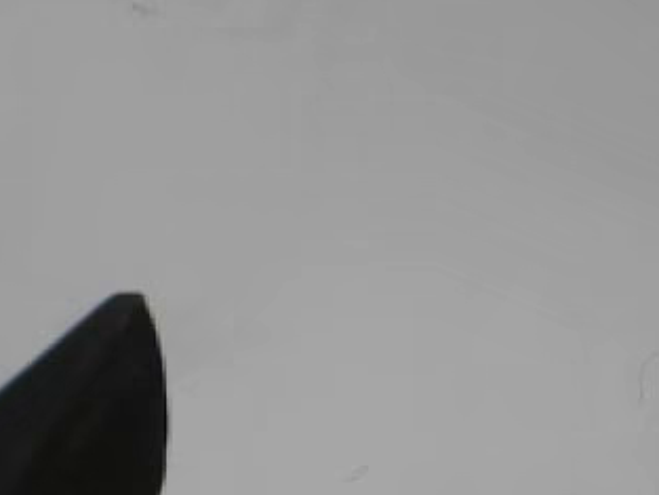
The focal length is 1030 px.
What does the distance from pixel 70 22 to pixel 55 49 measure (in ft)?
0.053

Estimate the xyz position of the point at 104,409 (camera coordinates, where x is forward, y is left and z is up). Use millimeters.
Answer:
(102, 21, -15)

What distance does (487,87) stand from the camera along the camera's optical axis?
0.408 m

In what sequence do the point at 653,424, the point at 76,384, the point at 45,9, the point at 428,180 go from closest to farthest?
the point at 76,384
the point at 653,424
the point at 428,180
the point at 45,9

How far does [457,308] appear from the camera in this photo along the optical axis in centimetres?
35.6

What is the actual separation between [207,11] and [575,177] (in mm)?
172

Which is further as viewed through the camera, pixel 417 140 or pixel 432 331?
pixel 417 140

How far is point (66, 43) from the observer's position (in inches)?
17.04

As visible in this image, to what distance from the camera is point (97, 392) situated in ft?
0.327

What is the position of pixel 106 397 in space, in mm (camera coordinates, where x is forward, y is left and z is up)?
(102, 21, -14)

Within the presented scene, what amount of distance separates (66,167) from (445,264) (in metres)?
0.147

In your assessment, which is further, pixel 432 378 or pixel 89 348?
pixel 432 378

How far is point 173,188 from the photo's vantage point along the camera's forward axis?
1.280 ft

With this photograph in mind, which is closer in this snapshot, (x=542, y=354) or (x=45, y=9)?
(x=542, y=354)

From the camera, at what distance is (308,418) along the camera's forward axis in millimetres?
338

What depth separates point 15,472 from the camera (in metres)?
0.085

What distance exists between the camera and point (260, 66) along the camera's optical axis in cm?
42.1

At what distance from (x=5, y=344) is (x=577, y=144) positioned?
0.215m

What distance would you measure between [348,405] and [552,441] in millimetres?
66

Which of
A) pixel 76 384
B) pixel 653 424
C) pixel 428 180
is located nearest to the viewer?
pixel 76 384

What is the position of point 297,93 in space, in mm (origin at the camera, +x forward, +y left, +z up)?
(411, 13, 61)

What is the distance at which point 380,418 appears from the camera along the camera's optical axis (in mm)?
336

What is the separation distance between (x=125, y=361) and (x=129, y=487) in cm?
1.4
